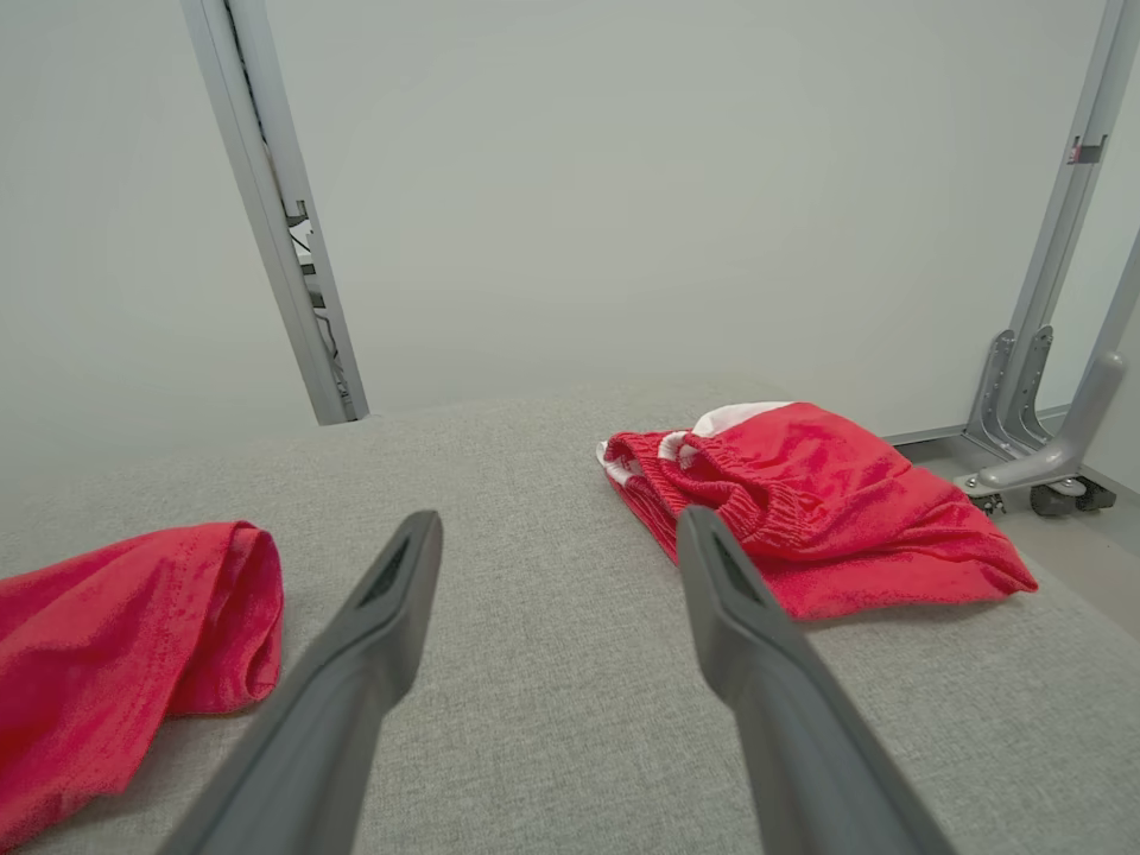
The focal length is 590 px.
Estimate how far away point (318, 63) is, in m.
0.576
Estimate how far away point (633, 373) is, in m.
0.814
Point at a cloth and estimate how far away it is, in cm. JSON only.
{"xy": [861, 532], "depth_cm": 25.6}
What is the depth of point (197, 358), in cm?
68.7
